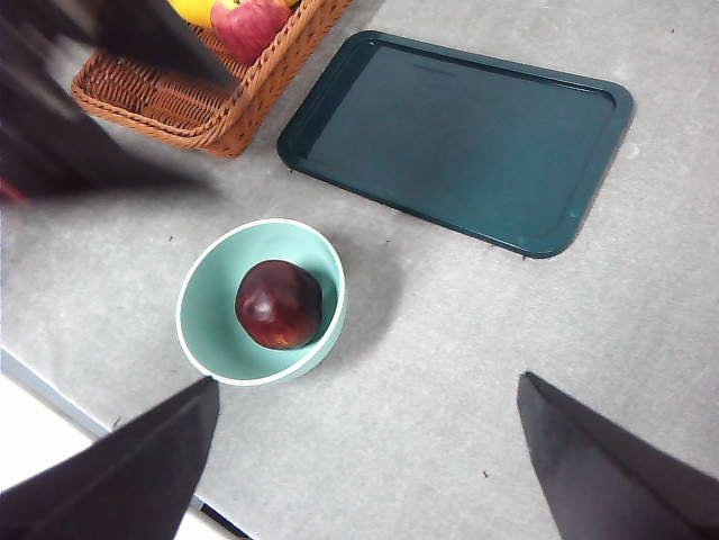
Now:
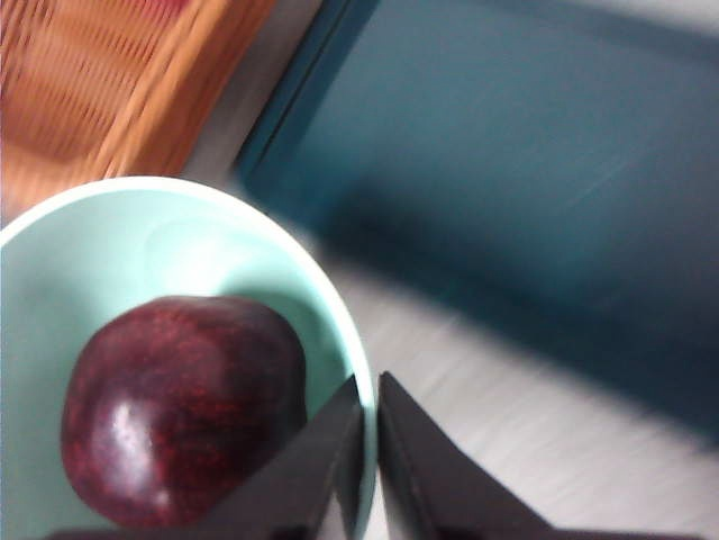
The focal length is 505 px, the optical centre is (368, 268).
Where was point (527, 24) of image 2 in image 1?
[442, 68]
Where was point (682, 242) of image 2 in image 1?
[511, 165]
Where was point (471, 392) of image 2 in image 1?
[403, 240]
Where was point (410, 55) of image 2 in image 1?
[381, 83]
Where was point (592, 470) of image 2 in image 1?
[462, 272]
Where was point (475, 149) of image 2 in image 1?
[412, 126]
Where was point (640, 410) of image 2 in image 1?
[485, 239]
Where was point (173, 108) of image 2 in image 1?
[252, 101]
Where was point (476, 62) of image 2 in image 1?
[415, 86]
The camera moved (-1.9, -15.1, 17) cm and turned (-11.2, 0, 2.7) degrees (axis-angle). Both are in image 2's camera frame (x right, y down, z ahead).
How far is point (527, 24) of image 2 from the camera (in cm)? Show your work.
In image 1: (442, 68)
Lens distortion: small
With the camera's turn undone = (442, 68) rotated by (11.2, 0, -2.7) degrees = (437, -61)
Disparity in x = 437 - 527 = -90 px
Pixels from centre = 437 - 368 = 69 px
Depth = (focal length * move right - pixels from centre * move ahead) / disparity = (505 * (-1.9) - 69 * 17) / (-90) = (-959.5 - 1173) / (-90) = -2132.5 / (-90) = 23.7 cm
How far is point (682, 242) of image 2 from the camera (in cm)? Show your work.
In image 1: (511, 165)
Lens distortion: small
With the camera's turn undone = (511, 165) rotated by (11.2, 0, -2.7) degrees = (512, 49)
Disparity in y = 49 - 242 = -193 px
Pixels from centre = 49 - 268 = -219 px
Depth = (focal length * move down - pixels from centre * move ahead) / disparity = (505 * (-15.1) - (-219) * 17) / (-193) = (-7625.5 - (-3723)) / (-193) = -3902.5 / (-193) = 20.2 cm
